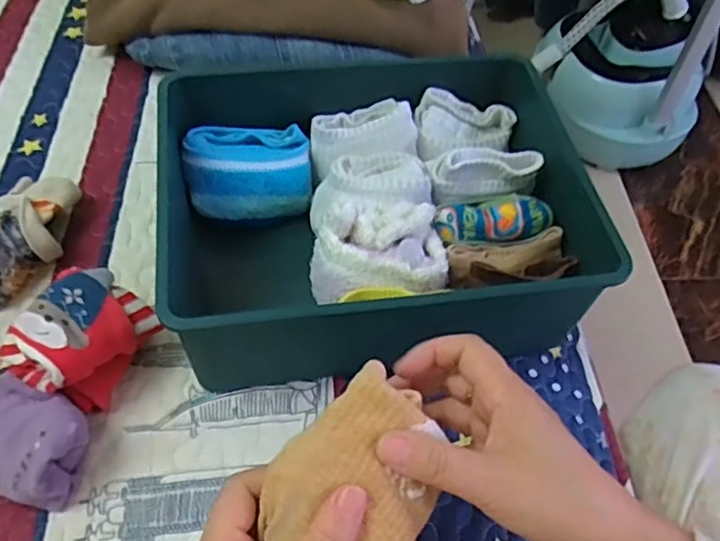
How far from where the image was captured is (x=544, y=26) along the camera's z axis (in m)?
1.47

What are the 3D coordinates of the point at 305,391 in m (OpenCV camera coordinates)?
(-0.040, 0.088, 0.468)

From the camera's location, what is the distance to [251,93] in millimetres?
516

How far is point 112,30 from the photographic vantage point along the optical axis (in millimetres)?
637

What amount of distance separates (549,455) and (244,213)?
327mm

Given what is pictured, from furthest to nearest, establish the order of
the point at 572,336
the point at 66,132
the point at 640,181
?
the point at 640,181
the point at 66,132
the point at 572,336

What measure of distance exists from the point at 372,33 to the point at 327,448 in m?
0.47

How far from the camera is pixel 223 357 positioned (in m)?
0.43

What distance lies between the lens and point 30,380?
41.0 cm

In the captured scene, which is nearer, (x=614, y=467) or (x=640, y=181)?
(x=614, y=467)

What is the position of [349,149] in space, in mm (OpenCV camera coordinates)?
(-9, -101, 529)

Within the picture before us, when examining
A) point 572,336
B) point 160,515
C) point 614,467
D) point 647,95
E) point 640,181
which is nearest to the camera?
point 160,515

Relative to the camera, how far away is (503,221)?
47.0 cm

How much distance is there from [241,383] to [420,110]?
10.84 inches

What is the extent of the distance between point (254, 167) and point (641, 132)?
3.040 feet

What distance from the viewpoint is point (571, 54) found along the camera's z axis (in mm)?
1165

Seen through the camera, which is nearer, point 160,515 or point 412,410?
point 412,410

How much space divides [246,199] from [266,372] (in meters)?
0.15

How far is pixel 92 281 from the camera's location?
44.4 centimetres

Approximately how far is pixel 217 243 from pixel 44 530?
25.1 centimetres

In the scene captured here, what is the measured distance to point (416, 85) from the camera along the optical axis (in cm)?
53.9

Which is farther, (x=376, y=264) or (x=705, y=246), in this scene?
(x=705, y=246)

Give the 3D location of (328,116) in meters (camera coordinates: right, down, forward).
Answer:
(-0.027, -0.131, 0.540)
